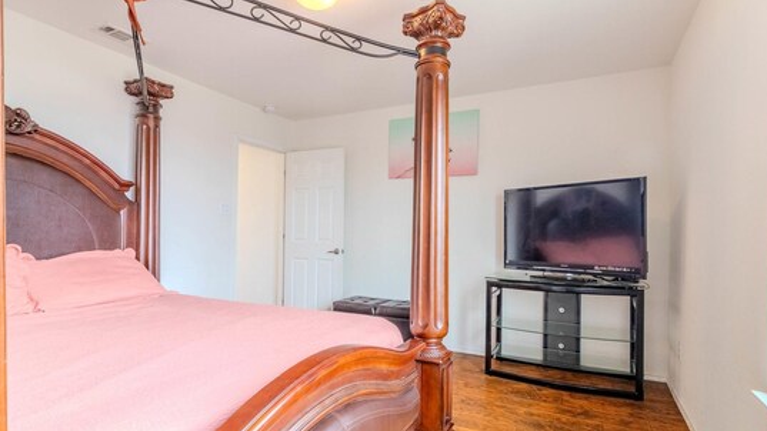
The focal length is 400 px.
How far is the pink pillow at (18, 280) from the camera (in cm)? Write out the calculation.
Opposite edges: (12, 243), (22, 314)
Actual span ≈ 33.4 cm
Span in pixels = sqrt((22 - 12)^2 + (314 - 243)^2) = 72 px
Depth = focal length * actual span / span in pixels = 400 * 33.4 / 72 = 185.6 cm
